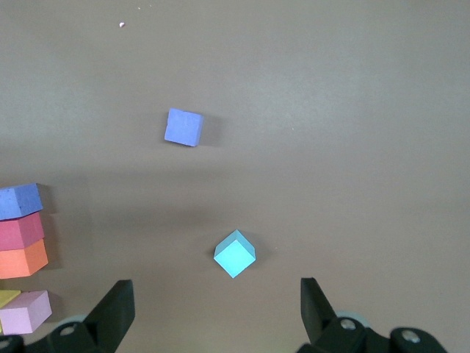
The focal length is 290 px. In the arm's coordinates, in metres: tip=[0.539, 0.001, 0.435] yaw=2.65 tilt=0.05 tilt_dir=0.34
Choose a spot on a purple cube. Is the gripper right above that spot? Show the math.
Purple cube: at (184, 127)
Going straight down, the gripper lands at: (236, 174)
Gap right in the image ≈ -0.093 m
Gap up in the image ≈ 0.097 m
Image right, in the arm's axes = (cos(yaw), sin(yaw)) = (cos(2.65), sin(2.65)) = (-0.882, 0.472)
Image up, in the arm's axes = (-sin(yaw), cos(yaw)) = (-0.472, -0.882)
Move = gap right × image right + gap up × image up = -0.093 × (-0.882, 0.472) + 0.097 × (-0.472, -0.882) = (0.036, -0.129) m
New position = tip + move = (0.539, 0.001) + (0.036, -0.129) = (0.575, -0.128) m
Distance to move = √(0.036² + (-0.129)²) = 0.134 m
Lined up (within 0.02 m)? 0.134 ≥ 0.02, so no
